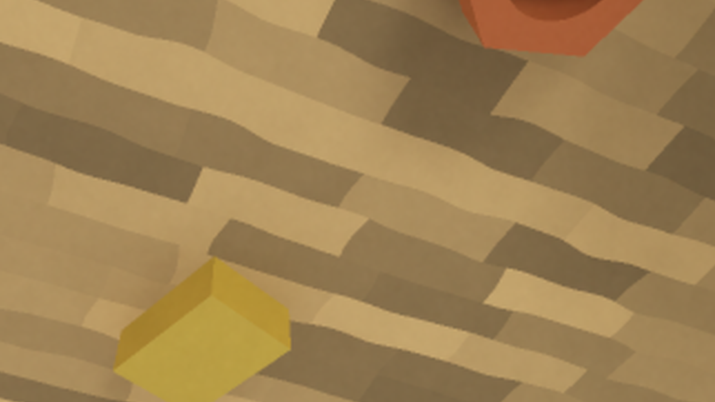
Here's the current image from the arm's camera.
farther of the block at (203,338) and the spot at (471,365) = the spot at (471,365)
Euclidean the spot at (138,32)–the block at (203,338) = 7.5 cm
farthest of the spot at (509,376) and the spot at (225,298) = the spot at (509,376)
the spot at (138,32) range from camera = 13.6 cm
the spot at (509,376) / the spot at (345,336) distance = 5.2 cm
